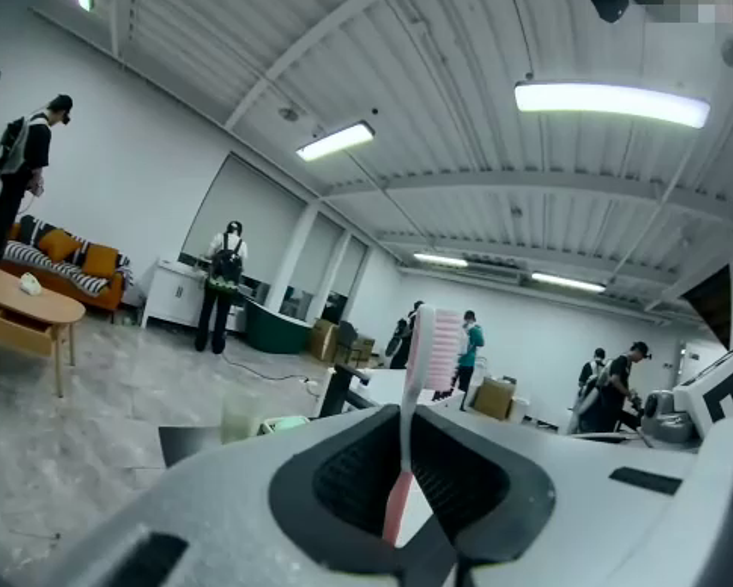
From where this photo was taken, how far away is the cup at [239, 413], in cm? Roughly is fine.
35
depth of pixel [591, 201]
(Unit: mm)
1568
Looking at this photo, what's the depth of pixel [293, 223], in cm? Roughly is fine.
395
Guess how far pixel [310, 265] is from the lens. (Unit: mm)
4378
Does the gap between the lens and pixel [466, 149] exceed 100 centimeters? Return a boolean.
True
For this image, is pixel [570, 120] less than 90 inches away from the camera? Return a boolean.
True
